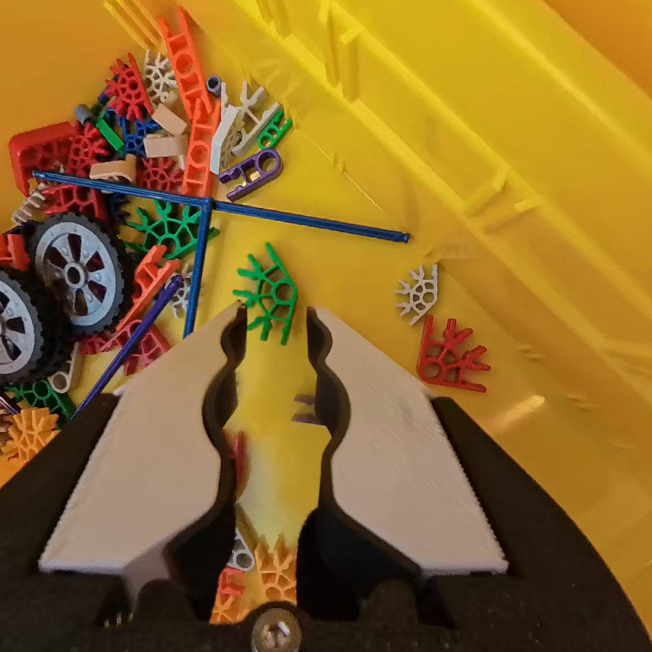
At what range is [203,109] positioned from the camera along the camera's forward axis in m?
0.162

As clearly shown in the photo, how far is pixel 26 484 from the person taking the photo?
68 mm

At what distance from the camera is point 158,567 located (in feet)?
0.196

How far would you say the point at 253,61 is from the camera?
0.485 feet

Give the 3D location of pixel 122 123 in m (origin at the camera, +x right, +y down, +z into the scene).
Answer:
(-0.078, -0.075, 0.164)

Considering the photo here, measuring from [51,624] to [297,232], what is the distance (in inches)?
5.43

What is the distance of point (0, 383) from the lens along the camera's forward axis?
17.3cm

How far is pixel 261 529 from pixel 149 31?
192mm

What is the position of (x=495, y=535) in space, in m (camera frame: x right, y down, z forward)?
(0.025, 0.033, 0.069)

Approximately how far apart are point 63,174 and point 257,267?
0.261ft

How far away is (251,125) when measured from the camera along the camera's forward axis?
16.5 cm

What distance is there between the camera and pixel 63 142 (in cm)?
16.4

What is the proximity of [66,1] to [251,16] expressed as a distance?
65 mm

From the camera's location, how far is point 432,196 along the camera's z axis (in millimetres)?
119

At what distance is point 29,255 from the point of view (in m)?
0.162

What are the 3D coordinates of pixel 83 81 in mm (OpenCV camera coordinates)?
(-89, -87, 157)
